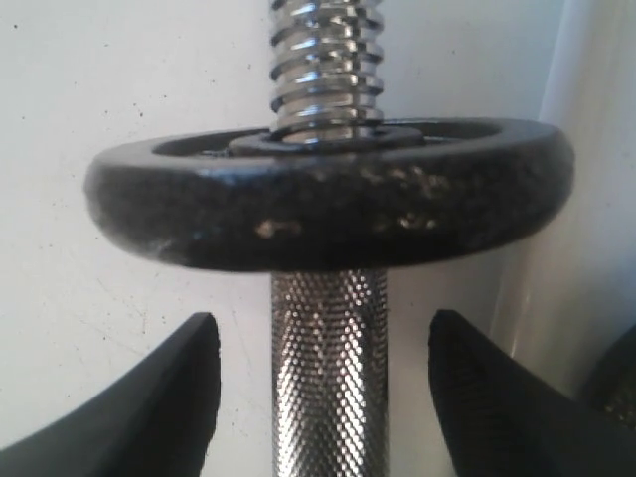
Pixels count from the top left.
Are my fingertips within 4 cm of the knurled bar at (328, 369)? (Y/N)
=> Y
